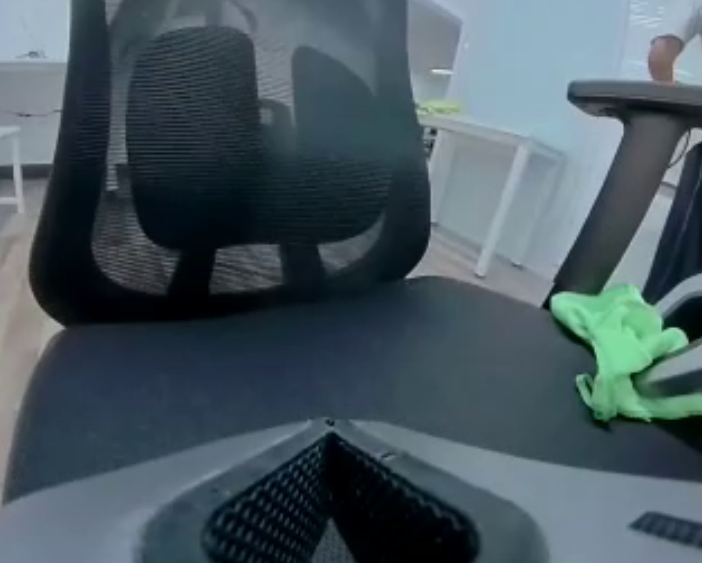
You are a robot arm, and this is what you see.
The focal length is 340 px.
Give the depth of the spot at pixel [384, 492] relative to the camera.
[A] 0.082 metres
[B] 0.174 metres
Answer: A
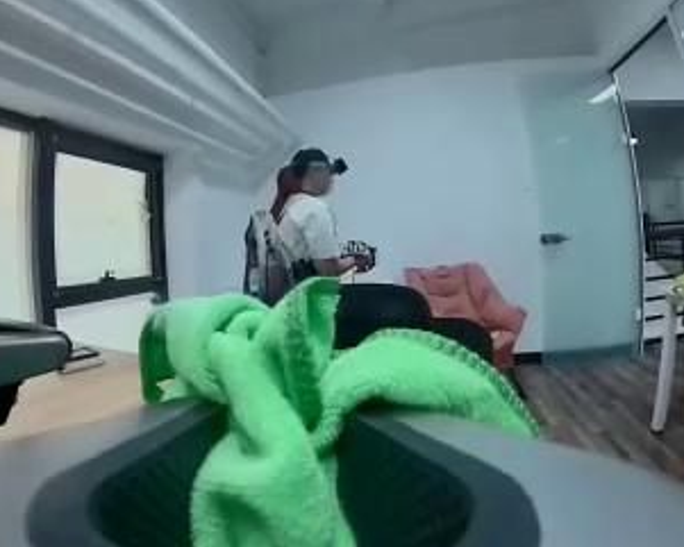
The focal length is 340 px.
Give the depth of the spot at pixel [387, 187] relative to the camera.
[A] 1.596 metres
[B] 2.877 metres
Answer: B
